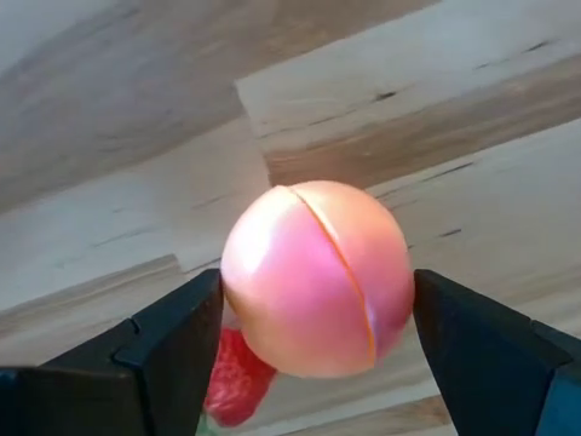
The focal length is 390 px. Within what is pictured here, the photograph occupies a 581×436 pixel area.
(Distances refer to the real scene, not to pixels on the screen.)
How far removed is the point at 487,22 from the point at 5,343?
0.196 m

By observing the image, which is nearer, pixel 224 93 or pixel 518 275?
pixel 224 93

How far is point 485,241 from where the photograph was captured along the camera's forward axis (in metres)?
0.132

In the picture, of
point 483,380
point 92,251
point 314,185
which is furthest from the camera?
point 92,251

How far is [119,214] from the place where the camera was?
0.418 feet

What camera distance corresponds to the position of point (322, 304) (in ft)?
0.303

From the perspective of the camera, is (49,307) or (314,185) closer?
(314,185)

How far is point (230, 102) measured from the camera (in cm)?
11.6

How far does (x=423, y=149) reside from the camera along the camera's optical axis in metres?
0.121

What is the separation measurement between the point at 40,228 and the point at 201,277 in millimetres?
70

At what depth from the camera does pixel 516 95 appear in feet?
0.384

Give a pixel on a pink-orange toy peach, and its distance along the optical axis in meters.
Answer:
(316, 294), 0.092 meters

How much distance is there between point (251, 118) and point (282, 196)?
3.2 centimetres

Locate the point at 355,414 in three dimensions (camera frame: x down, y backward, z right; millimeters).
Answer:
(79, -156, 26)

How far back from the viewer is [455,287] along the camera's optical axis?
0.093m

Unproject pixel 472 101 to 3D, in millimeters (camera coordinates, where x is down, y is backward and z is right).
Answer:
(-35, -118, 55)

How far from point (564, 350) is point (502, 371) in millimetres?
11

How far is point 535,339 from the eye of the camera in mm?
67
